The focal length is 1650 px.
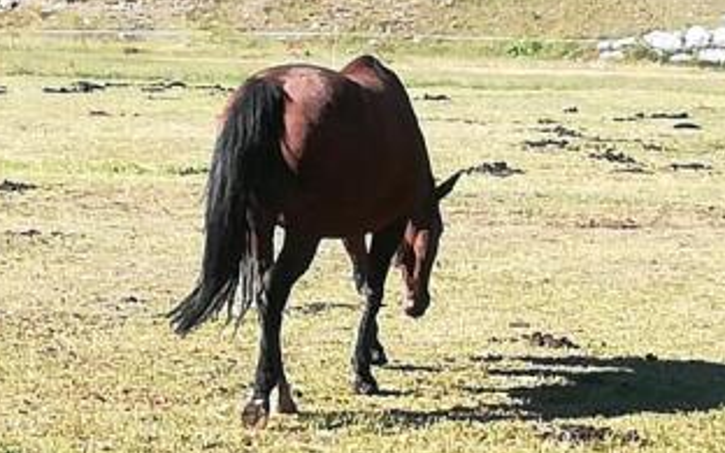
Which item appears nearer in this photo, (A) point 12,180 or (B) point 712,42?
(A) point 12,180

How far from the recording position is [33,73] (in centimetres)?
4175

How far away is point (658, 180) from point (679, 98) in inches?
673

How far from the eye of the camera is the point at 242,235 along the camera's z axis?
970 cm

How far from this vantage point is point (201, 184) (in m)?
21.4

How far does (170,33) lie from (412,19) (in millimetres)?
8257

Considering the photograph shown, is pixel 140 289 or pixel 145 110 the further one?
pixel 145 110

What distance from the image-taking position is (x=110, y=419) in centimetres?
951

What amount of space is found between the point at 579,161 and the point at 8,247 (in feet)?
38.7

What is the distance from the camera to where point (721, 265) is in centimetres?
1620

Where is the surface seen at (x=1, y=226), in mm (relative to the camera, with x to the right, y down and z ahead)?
(-3761, -3, 17273)

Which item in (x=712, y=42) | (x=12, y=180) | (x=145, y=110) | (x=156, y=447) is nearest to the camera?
(x=156, y=447)

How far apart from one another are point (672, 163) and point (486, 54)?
2697 centimetres

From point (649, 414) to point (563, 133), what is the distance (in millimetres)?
19585

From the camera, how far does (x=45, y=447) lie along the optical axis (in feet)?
28.9

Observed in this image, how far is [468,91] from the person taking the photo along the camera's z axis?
39.6 m

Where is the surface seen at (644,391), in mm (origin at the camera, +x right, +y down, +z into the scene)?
(1854, 1083, 10788)

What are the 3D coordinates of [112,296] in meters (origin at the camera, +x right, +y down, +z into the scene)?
(-2.07, 0.58, 13.71)

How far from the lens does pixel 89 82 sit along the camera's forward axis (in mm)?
38918

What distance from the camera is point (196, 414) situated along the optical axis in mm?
9759

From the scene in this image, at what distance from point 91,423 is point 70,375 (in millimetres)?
1382

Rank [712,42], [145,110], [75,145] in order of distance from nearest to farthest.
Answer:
[75,145] < [145,110] < [712,42]

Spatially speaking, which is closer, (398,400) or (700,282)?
(398,400)
